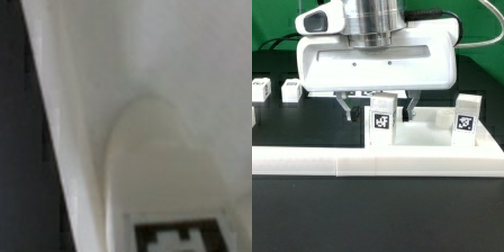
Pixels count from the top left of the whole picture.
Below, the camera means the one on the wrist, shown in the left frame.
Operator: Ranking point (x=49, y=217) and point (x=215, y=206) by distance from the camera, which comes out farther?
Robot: point (x=49, y=217)
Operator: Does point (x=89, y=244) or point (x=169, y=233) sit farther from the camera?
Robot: point (x=89, y=244)
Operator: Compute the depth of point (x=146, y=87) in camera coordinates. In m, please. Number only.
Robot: 0.130
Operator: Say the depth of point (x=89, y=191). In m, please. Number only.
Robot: 0.113
